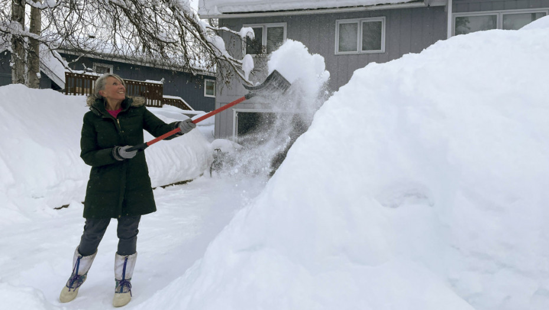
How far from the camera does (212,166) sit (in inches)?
368

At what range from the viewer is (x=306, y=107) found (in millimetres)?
7285

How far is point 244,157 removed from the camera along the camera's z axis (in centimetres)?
1000

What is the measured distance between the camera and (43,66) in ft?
38.6

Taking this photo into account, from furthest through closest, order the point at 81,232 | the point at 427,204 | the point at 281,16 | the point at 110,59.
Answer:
1. the point at 110,59
2. the point at 281,16
3. the point at 81,232
4. the point at 427,204

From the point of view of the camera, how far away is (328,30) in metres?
10.7

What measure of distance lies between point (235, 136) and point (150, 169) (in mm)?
4085

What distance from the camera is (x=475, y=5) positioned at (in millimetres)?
9391

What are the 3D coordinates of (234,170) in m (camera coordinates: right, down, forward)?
(-1.00, 0.39, 9.50)

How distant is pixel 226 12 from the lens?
1095 centimetres

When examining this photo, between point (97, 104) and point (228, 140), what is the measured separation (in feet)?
26.0

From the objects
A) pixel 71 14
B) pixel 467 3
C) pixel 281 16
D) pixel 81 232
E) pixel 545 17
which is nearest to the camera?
pixel 545 17

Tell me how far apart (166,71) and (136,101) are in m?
18.2

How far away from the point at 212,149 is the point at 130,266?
272 inches

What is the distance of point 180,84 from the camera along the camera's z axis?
68.4 feet

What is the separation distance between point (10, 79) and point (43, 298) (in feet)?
48.8

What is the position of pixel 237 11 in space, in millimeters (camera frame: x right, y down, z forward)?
(-1058, -4049, 10836)

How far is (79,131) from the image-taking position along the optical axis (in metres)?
6.98

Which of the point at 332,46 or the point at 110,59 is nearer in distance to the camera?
the point at 332,46

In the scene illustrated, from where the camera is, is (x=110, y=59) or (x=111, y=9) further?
(x=110, y=59)

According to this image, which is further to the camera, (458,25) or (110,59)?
(110,59)

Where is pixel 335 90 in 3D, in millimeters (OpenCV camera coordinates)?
(1623, -1742, 10297)

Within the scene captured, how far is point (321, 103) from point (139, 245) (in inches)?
199
